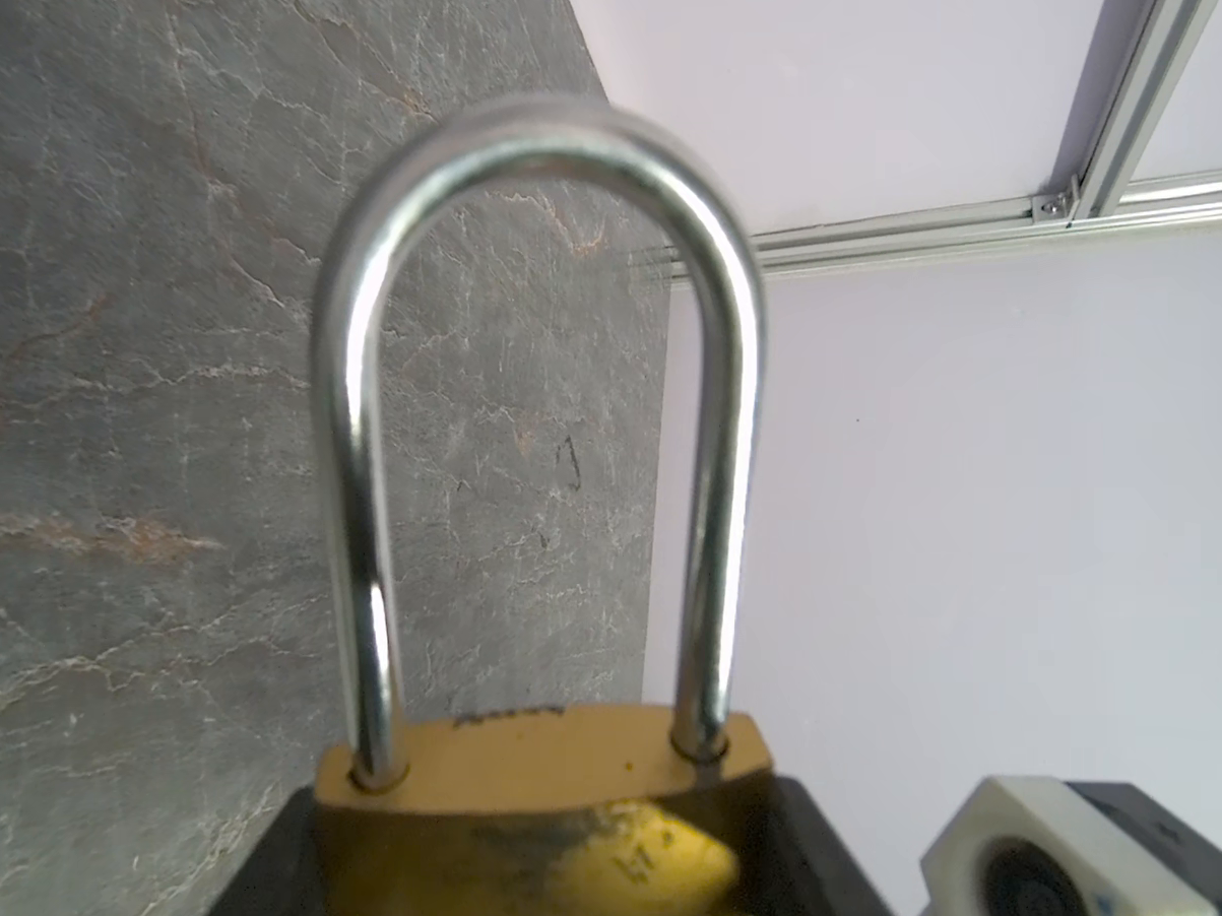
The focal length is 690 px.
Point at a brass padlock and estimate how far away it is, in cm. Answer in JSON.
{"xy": [534, 842], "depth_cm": 7.6}
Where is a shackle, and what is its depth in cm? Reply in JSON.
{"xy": [528, 135], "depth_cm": 6.3}
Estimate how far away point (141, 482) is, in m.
0.189
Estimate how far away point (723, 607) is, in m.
0.084
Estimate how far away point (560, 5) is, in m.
0.472
